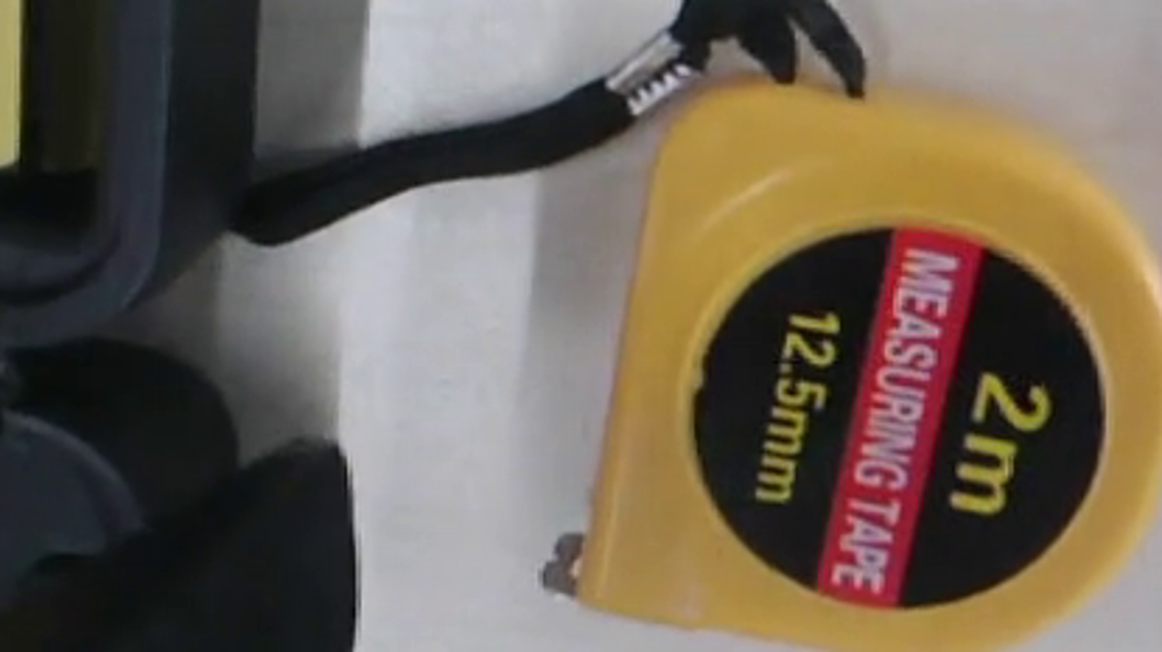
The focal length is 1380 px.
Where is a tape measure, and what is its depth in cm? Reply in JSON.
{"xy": [897, 379], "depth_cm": 13.5}
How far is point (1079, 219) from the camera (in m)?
0.131
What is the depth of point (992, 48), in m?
0.146
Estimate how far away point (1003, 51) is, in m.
0.146
